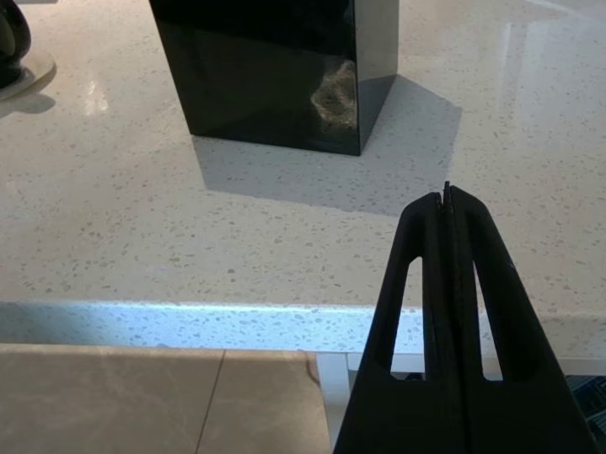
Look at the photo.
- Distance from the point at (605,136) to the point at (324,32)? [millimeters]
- 207 mm
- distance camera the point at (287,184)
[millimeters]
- 344 mm
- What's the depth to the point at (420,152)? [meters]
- 0.354 m
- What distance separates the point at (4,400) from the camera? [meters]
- 1.264 m
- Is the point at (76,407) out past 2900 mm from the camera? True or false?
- False
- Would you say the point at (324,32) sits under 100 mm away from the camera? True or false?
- False
